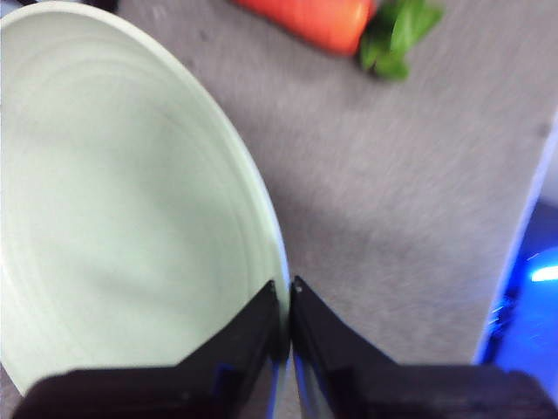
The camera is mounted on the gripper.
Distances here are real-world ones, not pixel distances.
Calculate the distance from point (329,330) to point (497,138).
22.7 centimetres
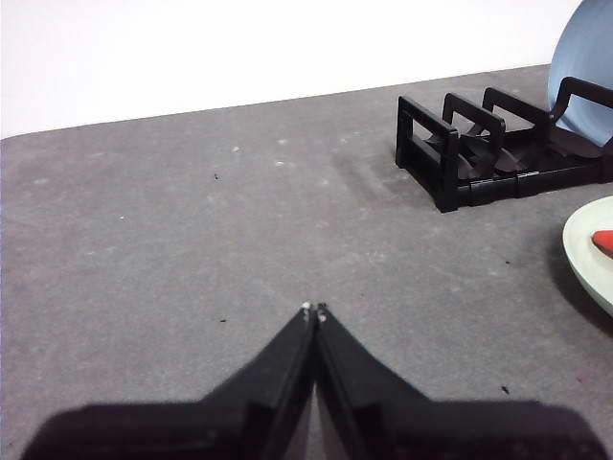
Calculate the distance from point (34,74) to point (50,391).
56.1 centimetres
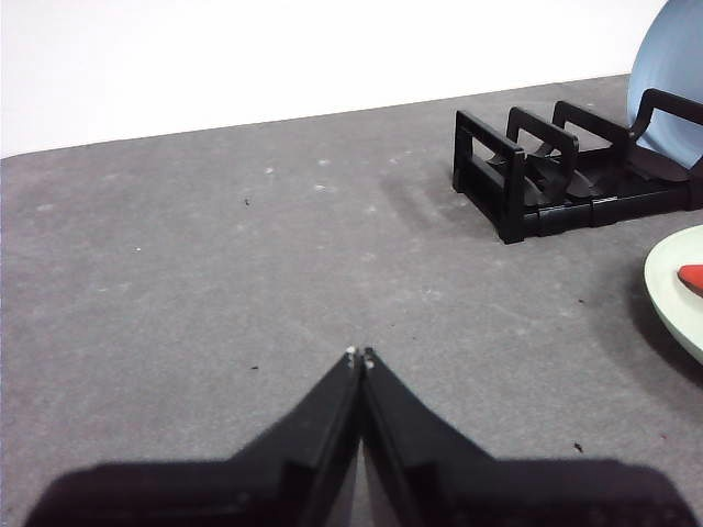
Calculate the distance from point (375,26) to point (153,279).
50.8 centimetres
